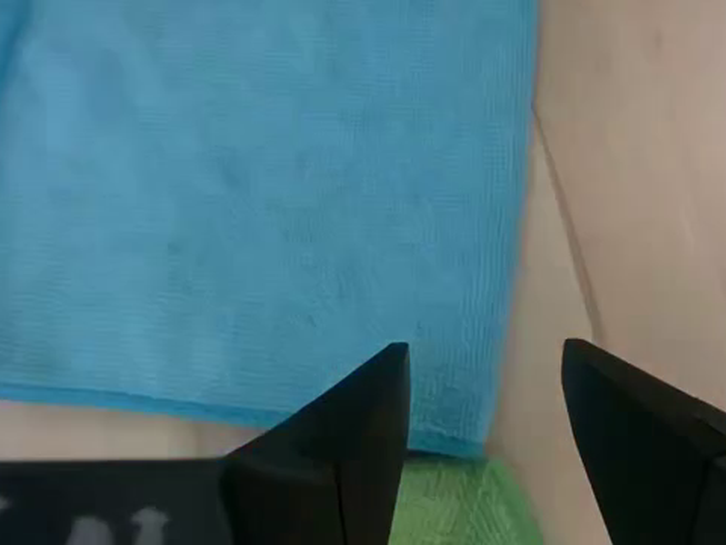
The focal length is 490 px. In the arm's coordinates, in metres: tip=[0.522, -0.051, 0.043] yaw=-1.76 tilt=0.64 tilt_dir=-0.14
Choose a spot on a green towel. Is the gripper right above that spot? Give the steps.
Green towel: at (465, 500)
Going straight down, the gripper lands at: (478, 378)
Offset right in the picture ≈ -0.005 m
Offset up in the picture ≈ -0.033 m
Picture right, in the arm's axes = (cos(yaw), sin(yaw)) = (cos(-1.76), sin(-1.76)) = (-0.188, -0.982)
Picture up, in the arm's axes = (-sin(yaw), cos(yaw)) = (0.982, -0.188)
Move = offset right · picture right + offset up · picture up = -0.005 · (-0.188, -0.982) + (-0.033) · (0.982, -0.188) = (-0.031, 0.011) m
Goal = tip + move = (0.522, -0.051) + (-0.031, 0.011) = (0.491, -0.040) m
Length of the move = √((-0.031)² + 0.011²) = 0.033 m
Lined up (within 0.02 m)? 0.033 ≥ 0.02, so no
